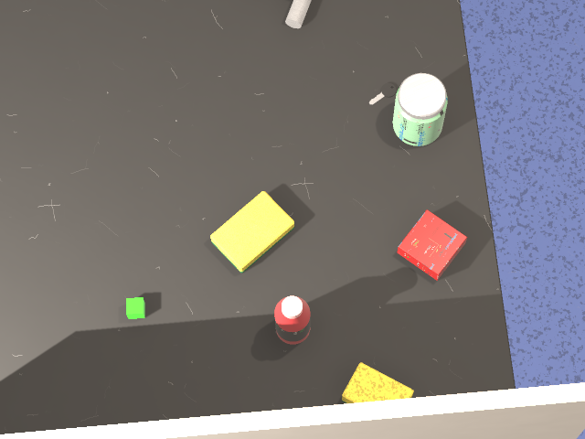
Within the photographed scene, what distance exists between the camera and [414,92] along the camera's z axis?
7.097ft

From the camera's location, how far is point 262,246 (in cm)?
217.5

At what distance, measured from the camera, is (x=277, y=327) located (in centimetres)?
211.0

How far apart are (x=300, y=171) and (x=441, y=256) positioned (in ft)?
0.850

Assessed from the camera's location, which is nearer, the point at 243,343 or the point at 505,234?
the point at 243,343

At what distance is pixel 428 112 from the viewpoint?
7.059 feet

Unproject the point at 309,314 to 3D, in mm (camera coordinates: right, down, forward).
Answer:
(24, 135, 2082)

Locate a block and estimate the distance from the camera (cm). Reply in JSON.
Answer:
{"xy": [135, 307], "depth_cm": 214.5}

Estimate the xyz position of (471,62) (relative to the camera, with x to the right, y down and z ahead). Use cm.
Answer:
(38.3, -33.6, 312.8)

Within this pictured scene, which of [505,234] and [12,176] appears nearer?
[12,176]

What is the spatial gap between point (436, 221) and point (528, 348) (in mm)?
813

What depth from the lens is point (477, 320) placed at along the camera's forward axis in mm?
2157

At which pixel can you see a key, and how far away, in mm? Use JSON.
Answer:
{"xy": [384, 92], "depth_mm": 2283}

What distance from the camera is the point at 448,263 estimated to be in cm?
217.0

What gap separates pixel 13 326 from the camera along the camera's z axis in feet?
7.097

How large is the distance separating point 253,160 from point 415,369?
41.0cm

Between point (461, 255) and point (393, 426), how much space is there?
631mm

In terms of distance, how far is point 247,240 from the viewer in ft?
7.146

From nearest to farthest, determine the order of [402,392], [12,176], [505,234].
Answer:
[402,392] → [12,176] → [505,234]
